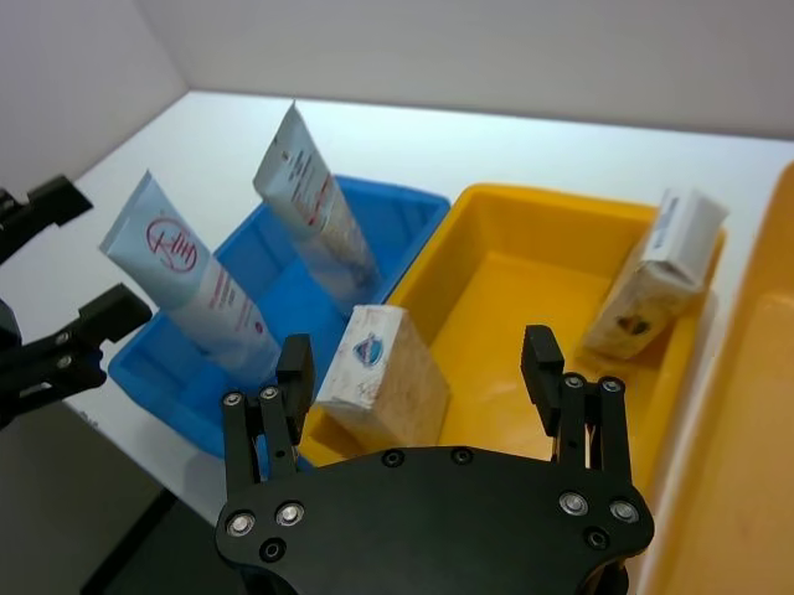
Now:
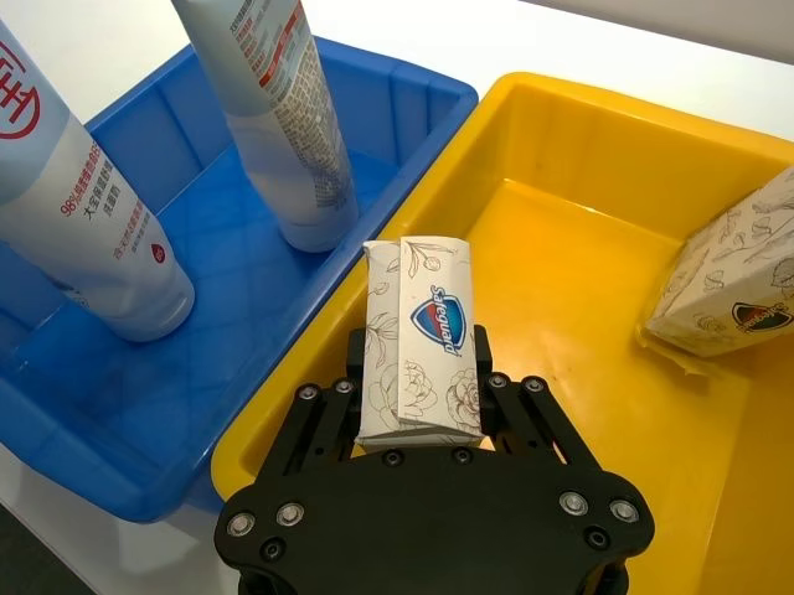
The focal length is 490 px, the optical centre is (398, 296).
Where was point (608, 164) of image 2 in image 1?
[547, 234]
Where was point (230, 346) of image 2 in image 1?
hidden
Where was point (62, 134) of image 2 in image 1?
[207, 265]
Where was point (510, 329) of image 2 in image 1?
[491, 355]
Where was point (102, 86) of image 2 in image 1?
[214, 221]
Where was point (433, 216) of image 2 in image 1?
[423, 288]
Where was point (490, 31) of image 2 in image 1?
[479, 142]
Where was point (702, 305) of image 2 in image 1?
[602, 322]
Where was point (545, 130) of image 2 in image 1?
[501, 218]
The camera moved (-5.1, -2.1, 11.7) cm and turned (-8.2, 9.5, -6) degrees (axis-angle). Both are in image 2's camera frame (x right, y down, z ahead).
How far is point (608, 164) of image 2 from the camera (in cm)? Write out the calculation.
Match in image 1: (547, 234)
Lens distortion: small
Corrected for the turn = (547, 234) rotated by (8.2, -9.5, 6) degrees = (474, 176)
Shift in x = 474 - 608 = -134 px
Pixels from centre = 474 - 398 = 76 px
Depth = (focal length * move right - pixels from centre * move ahead) / shift = (490 * (-5.1) - 76 * 11.7) / (-134) = (-2499 - 889.2) / (-134) = -3388.2 / (-134) = 25.3 cm
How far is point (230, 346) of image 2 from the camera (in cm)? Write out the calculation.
Match in image 1: hidden, so can't triangulate
Estimated depth ≈ 25.7 cm
